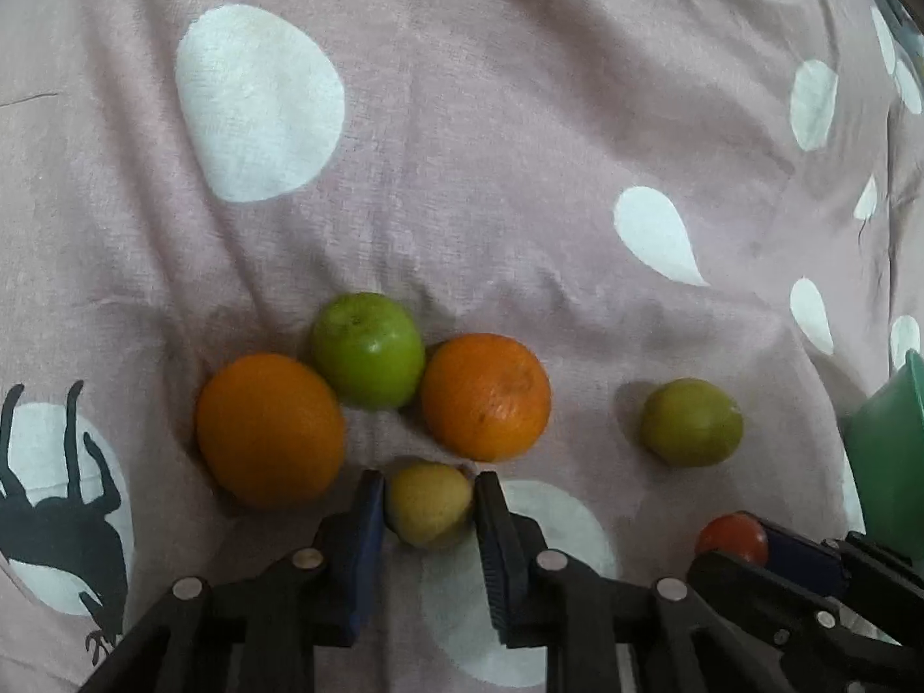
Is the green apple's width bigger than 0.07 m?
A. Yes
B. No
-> B
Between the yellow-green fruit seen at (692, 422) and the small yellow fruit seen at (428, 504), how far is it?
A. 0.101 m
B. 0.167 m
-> A
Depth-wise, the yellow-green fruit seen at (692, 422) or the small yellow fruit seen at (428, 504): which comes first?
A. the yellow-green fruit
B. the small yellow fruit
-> B
